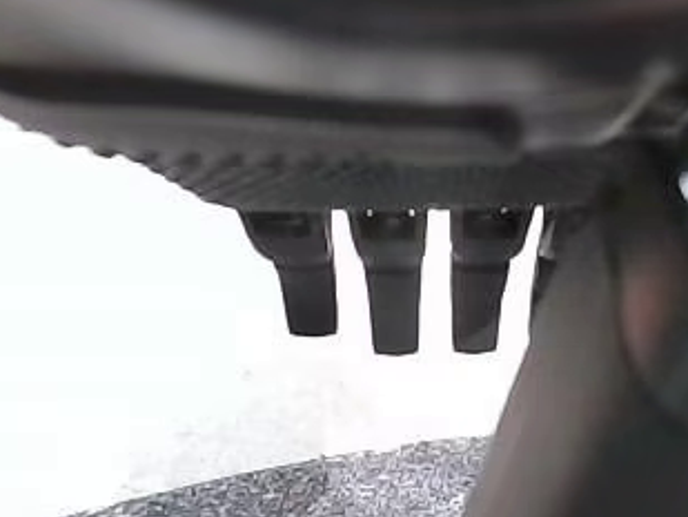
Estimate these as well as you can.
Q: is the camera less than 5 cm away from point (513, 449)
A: nope
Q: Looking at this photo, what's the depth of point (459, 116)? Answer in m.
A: Roughly 0.066 m.
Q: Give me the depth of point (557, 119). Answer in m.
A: 0.063 m, roughly.
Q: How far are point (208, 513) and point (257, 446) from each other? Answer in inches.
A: Approximately 2.5 in.
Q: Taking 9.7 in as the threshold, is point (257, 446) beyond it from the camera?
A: yep
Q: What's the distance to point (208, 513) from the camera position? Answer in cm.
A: Roughly 51.0 cm from the viewpoint.
